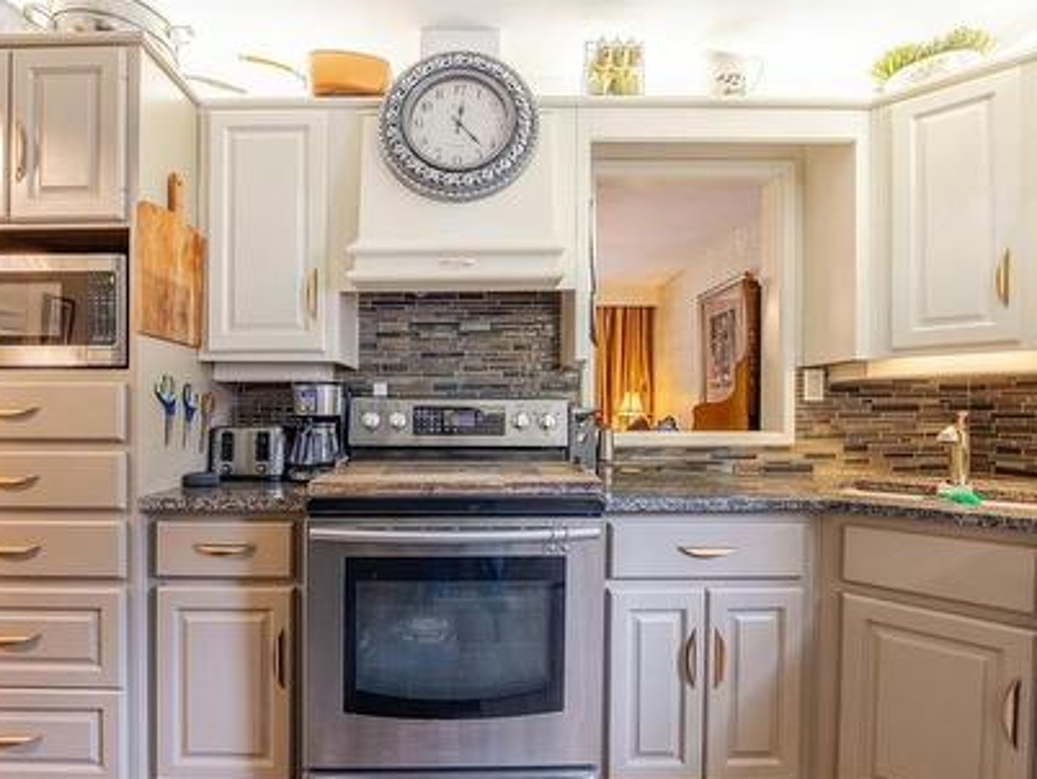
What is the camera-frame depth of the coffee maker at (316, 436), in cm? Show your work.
Opposite edges: (314, 381), (313, 475)
Actual size across the view ≈ 30.5 cm
Apparent size = √((314 − 313)² + (475 − 381)²) = 94 px
Focal length ≈ 650 px
Distance = focal length × actual size ÷ apparent size = 650 × 30.5 ÷ 94 = 210.9 cm
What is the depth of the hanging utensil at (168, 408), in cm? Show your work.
Opposite edges: (158, 378), (170, 442)
Actual size across the view ≈ 18.4 cm
Apparent size = √((170 − 158)² + (442 − 378)²) = 65 px
Distance = focal length × actual size ÷ apparent size = 650 × 18.4 ÷ 65 = 184.0 cm
